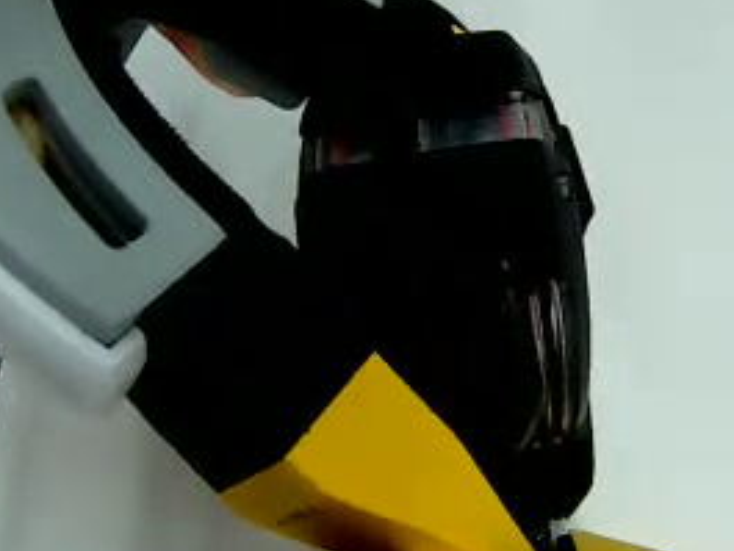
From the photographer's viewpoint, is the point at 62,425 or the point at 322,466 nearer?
the point at 322,466

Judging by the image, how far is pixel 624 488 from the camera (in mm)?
122

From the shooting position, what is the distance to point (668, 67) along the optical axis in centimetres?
19.2

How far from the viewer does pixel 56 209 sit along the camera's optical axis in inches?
2.60

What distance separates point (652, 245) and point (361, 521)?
0.12 metres

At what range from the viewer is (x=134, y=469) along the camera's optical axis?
16.3cm

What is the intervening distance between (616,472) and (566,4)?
207 millimetres

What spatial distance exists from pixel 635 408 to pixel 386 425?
0.282 ft

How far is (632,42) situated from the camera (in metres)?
0.21

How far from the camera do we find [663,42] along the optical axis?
0.20 m

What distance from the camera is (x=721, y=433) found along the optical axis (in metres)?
0.12

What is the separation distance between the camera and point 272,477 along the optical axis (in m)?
0.07

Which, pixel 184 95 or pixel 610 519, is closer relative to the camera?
pixel 610 519

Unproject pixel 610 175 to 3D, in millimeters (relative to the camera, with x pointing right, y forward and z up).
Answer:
(76, 171, 32)

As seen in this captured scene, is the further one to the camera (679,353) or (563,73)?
(563,73)

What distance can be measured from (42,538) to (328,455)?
0.501 feet

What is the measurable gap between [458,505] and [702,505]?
7.5 centimetres

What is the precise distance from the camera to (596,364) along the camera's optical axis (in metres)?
0.14

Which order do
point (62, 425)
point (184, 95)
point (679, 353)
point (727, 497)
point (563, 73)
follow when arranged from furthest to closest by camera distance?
point (184, 95) > point (563, 73) > point (62, 425) > point (679, 353) > point (727, 497)

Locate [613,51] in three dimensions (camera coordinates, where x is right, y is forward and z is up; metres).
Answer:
(0.095, 0.205, 0.090)

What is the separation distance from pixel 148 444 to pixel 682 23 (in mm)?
259

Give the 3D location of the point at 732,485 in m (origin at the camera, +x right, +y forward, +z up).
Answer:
(0.084, 0.113, -0.052)

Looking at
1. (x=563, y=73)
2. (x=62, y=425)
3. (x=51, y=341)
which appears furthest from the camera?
(x=563, y=73)
